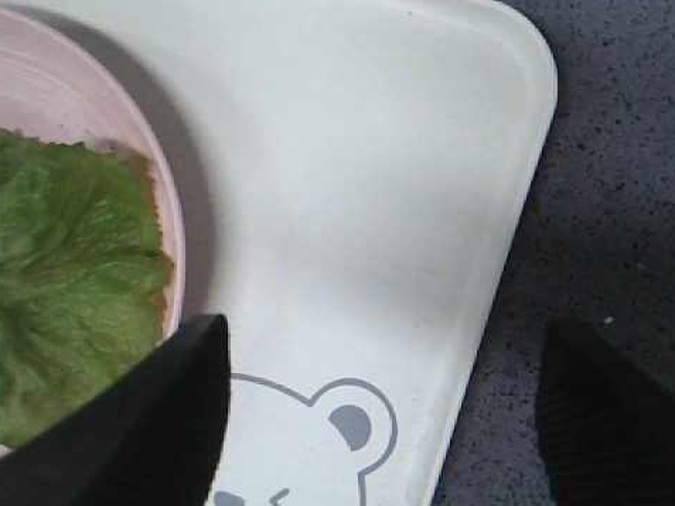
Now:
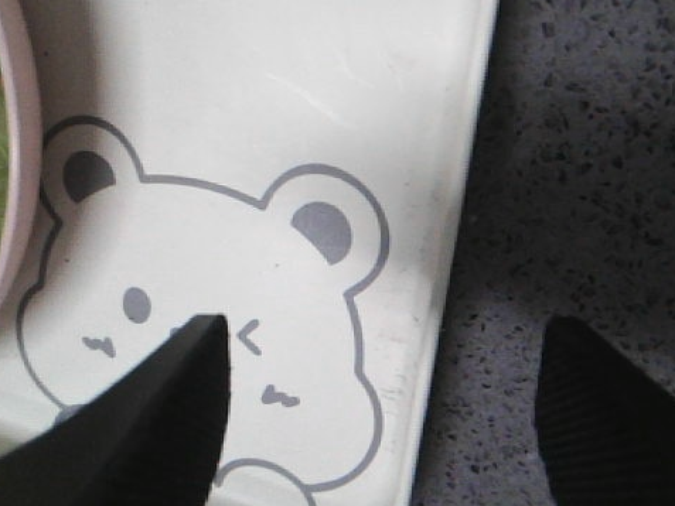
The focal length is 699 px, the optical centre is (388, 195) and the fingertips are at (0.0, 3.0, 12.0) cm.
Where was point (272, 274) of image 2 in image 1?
[306, 455]
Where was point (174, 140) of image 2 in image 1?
[256, 350]
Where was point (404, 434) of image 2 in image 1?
out of view
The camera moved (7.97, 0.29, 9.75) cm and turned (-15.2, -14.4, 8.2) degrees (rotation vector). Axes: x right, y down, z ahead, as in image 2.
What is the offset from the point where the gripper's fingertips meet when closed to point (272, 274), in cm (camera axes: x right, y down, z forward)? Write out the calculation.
Same point in image 1: (306, 455)
Lens distortion: small
With the camera's turn undone = (306, 455) rotated by (15.2, 14.4, -8.2) degrees = (506, 256)
Shift in x = 506 - 272 = 234 px
Pixels from centre = 506 - 388 = 118 px
Depth = (focal length * move right - pixels from centre * move ahead) / shift = (699 * 7.97 - 118 * 9.75) / 234 = (5571.03 - 1150.5) / 234 = 4420.53 / 234 = 18.9 cm
Right of the camera = (x - centre x) * depth / focal length = (272 - 388) * 18.9 / 699 = -3.1 cm
Down from the camera = (y - centre y) * depth / focal length = (274 - 195) * 18.9 / 699 = 2.1 cm
Offset = (right, down, depth) - fingertips = (-3.1, 2.1, 18.9) - (0.0, 3.0, 12.0) = (-3.1, -0.9, 6.9) cm
Between the fingers? no
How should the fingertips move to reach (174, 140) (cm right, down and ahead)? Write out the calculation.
Same point in image 1: (256, 350)
Lens distortion: small
With the camera's turn undone = (256, 350) rotated by (15.2, 14.4, -8.2) degrees = (444, 165)
Shift in x = 444 - 174 = 270 px
Pixels from centre = 444 - 388 = 56 px
Depth = (focal length * move right - pixels from centre * move ahead) / shift = (699 * 7.97 - 56 * 9.75) / 270 = (5571.03 - 546) / 270 = 5025.03 / 270 = 18.6 cm
Right of the camera = (x - centre x) * depth / focal length = (174 - 388) * 18.6 / 699 = -5.7 cm
Down from the camera = (y - centre y) * depth / focal length = (140 - 195) * 18.6 / 699 = -1.5 cm
Offset = (right, down, depth) - fingertips = (-5.7, -1.5, 18.6) - (0.0, 3.0, 12.0) = (-5.7, -4.5, 6.6) cm
Between the fingers? no
